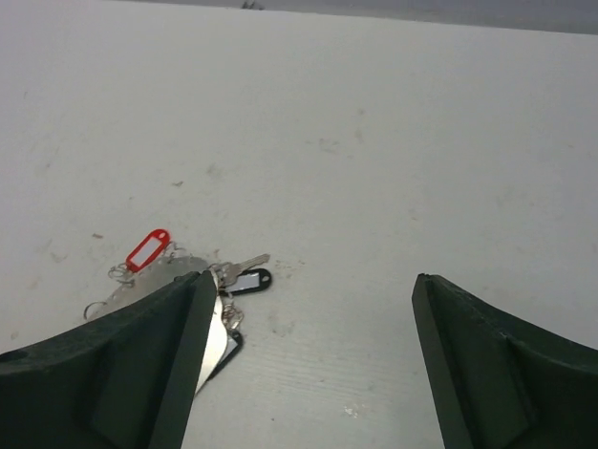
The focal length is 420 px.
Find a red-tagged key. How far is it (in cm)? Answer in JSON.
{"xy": [150, 247], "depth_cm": 39.3}
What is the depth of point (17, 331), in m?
0.366
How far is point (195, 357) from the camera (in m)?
0.130
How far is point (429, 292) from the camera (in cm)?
13.0
